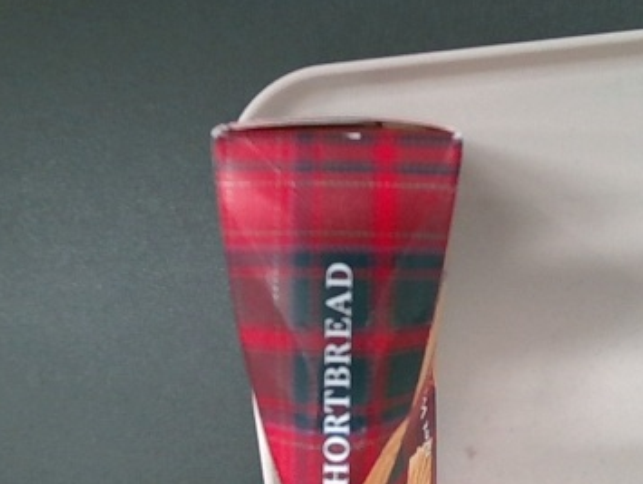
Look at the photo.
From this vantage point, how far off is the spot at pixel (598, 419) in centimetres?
About 22.4 cm from the camera.

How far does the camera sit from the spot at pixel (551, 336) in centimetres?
22.6 cm, roughly.

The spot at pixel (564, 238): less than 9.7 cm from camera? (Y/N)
N

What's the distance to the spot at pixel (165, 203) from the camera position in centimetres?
It's 24.1 cm away.

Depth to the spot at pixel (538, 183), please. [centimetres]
Depth: 22.6 cm.

